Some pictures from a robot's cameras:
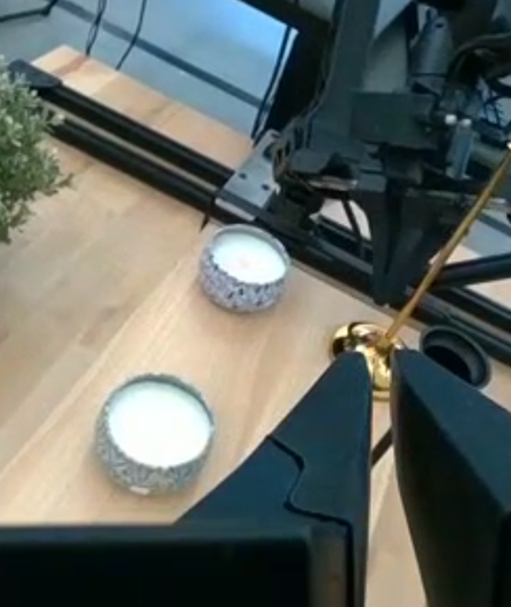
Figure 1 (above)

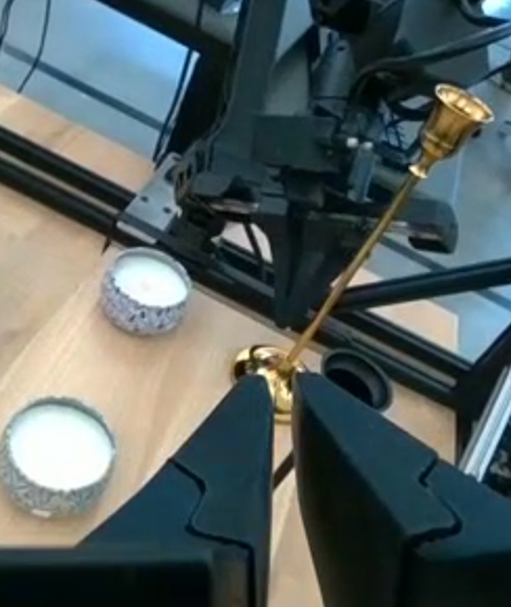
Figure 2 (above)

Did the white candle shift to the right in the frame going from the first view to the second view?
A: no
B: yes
A

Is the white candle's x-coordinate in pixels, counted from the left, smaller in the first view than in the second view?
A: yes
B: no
B

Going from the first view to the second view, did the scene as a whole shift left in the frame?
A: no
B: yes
B

